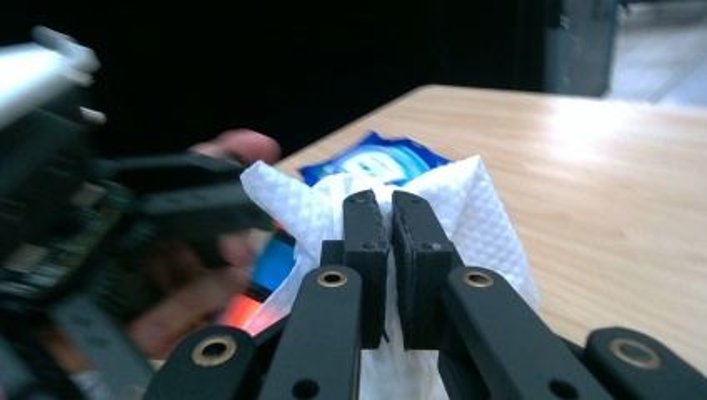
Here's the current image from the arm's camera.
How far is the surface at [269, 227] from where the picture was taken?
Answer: 15.3 centimeters.
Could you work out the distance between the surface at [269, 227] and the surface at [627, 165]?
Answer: 35.2 centimeters.
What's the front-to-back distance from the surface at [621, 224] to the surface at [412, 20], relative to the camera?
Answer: 105.3 centimeters.
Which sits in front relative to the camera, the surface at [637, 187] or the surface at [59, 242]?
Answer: The surface at [59, 242].
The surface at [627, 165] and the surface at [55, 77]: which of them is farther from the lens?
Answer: The surface at [627, 165].
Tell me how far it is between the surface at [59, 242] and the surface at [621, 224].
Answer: 35.0 centimeters.
